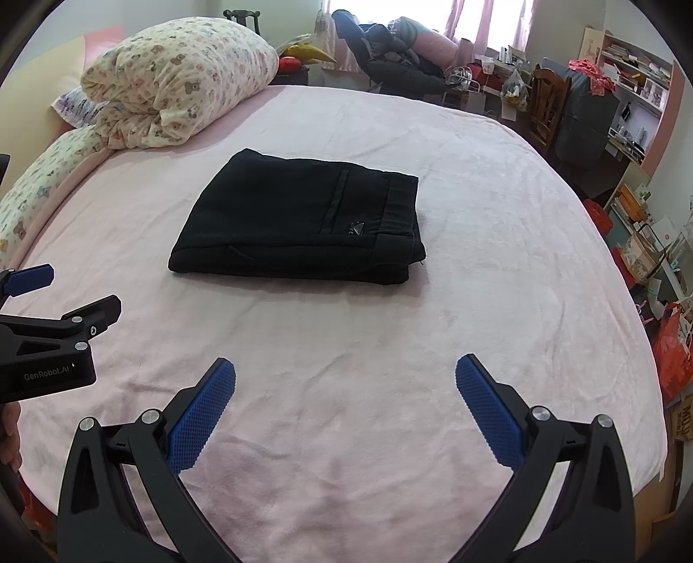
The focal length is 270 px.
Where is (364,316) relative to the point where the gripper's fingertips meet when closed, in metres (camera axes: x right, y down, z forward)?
(0.019, 0.002, 0.163)

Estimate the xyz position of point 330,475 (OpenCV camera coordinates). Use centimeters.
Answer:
(-1.3, 16.6, 18.6)

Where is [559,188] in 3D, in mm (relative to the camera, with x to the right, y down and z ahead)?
(638, -280, 575)

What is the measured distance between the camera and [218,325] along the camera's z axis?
0.867 feet

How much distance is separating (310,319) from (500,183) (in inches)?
21.58

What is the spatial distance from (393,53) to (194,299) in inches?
61.19

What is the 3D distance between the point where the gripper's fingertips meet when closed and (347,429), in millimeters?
128

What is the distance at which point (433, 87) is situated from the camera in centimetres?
114.9

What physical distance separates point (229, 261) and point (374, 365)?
19.1 centimetres

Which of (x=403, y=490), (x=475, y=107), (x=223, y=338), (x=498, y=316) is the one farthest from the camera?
(x=475, y=107)

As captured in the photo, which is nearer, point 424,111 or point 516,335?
point 516,335

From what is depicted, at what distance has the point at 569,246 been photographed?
42.1 cm

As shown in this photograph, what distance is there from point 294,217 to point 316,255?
82 mm

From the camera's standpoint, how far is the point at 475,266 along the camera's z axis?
355mm

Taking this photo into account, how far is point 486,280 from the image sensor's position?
0.340 m

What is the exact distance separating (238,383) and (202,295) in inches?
4.68

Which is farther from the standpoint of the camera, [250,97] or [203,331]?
[250,97]

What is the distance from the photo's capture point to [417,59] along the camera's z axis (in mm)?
1090

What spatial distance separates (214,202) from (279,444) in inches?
12.29

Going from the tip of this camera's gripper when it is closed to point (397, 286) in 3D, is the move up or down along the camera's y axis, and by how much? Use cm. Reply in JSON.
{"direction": "up", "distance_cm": 3.1}

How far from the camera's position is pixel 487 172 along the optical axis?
1.836ft

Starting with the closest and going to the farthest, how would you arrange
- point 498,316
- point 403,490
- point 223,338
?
point 403,490, point 223,338, point 498,316

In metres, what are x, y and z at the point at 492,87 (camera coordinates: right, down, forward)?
(1.054, -1.400, 1.332)

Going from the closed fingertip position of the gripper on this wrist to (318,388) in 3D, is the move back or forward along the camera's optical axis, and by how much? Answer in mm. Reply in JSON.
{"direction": "forward", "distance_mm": 108}

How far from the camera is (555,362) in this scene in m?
0.262

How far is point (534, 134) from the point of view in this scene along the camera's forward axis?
128.7 centimetres

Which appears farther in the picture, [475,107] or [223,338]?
[475,107]
